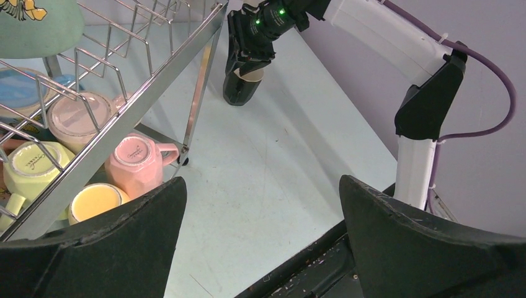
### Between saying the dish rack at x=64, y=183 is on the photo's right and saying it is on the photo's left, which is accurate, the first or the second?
the second

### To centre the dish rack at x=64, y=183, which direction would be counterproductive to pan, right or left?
right

